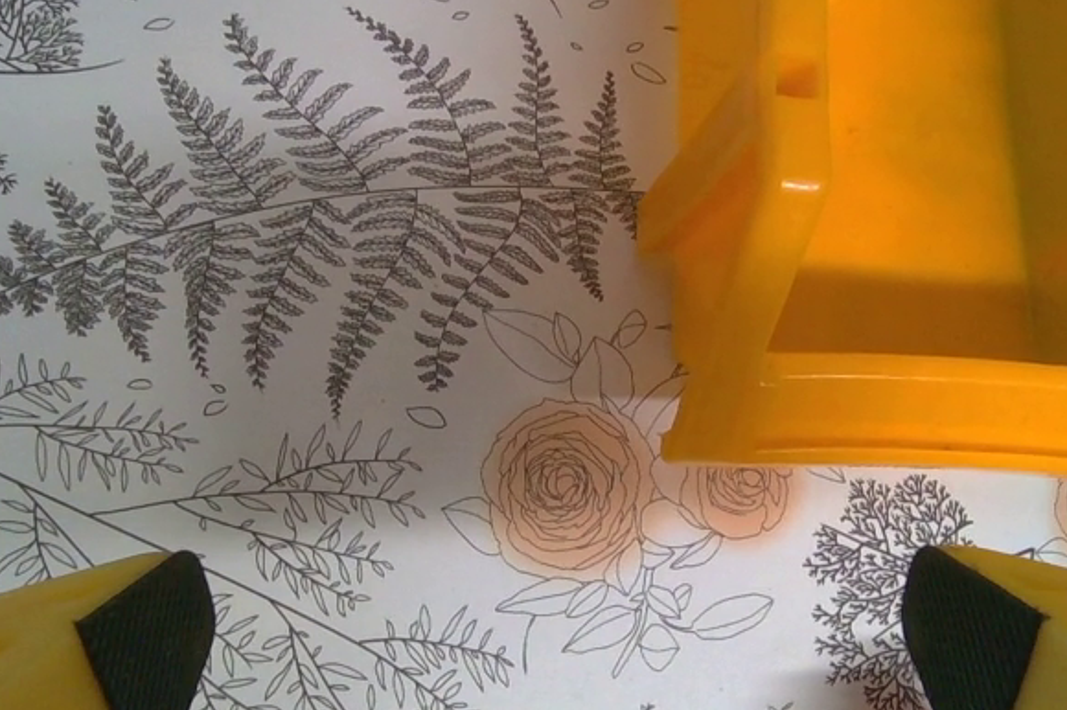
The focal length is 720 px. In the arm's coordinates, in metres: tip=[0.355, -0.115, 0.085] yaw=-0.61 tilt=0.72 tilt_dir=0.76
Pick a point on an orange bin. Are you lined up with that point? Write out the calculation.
Orange bin: pixel (885, 214)
Spot straight below the gripper: (500, 550)
Offset right in the image ≈ 0.103 m
Offset up in the image ≈ 0.085 m
Image right, in the arm's axes = (cos(yaw), sin(yaw)) = (cos(-0.61), sin(-0.61)) = (0.820, -0.573)
Image up, in the arm's axes = (-sin(yaw), cos(yaw)) = (0.573, 0.820)
Move = offset right × image right + offset up × image up = 0.103 × (0.820, -0.573) + 0.085 × (0.573, 0.820) = (0.133, 0.011) m
Goal = tip + move = (0.355, -0.115) + (0.133, 0.011) = (0.488, -0.104) m
Length of the move = √(0.133² + 0.011²) = 0.133 m
Lined up (within 0.02 m)? 0.133 ≥ 0.02, so no
